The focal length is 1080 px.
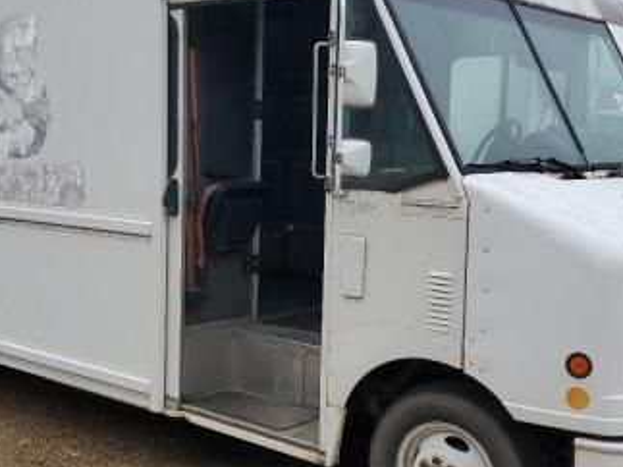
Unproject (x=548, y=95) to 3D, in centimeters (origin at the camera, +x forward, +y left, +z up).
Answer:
(508, -110, 64)

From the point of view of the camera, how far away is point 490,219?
4.20 metres

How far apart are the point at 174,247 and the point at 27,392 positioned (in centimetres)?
262

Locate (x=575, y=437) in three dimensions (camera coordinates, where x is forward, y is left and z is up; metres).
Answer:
(4.09, -1.00, -0.77)

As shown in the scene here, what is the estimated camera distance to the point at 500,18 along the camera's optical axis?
5.12 m

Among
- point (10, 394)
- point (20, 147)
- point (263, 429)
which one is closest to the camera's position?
point (263, 429)

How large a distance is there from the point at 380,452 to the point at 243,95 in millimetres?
2137

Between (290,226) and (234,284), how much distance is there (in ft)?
3.42

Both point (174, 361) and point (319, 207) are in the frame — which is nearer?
point (174, 361)

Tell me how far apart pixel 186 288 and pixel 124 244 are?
0.41 m

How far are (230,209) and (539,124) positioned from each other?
1621mm

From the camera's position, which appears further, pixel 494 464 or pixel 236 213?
pixel 236 213

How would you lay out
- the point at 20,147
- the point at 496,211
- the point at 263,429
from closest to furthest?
1. the point at 496,211
2. the point at 263,429
3. the point at 20,147

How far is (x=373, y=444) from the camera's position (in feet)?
15.5

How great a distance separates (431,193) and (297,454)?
4.46ft

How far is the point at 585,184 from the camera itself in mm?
4645

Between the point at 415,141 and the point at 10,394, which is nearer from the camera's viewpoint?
the point at 415,141

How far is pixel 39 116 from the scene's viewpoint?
594cm

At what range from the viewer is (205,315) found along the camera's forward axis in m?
5.60

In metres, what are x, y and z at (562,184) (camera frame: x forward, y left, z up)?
(4.52, -1.04, 0.20)

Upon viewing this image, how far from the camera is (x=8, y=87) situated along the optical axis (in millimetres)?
6130

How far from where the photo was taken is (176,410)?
537 cm

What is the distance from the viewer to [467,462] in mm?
4433
